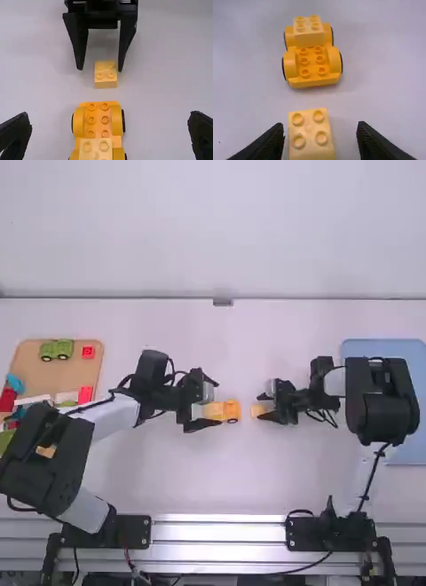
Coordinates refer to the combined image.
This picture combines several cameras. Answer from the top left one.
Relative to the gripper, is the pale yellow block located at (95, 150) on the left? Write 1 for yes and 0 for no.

1

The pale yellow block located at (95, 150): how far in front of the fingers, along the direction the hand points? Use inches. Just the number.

1.3

